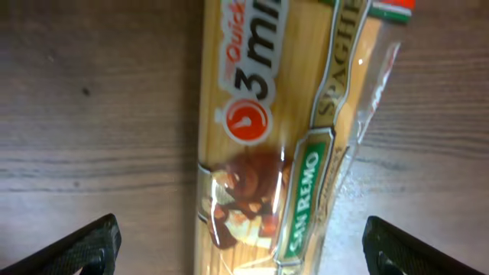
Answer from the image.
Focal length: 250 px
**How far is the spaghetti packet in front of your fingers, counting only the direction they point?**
Something like 2.5 centimetres.

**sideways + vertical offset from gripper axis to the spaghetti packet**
The offset is 2.1 centimetres right and 6.1 centimetres up.

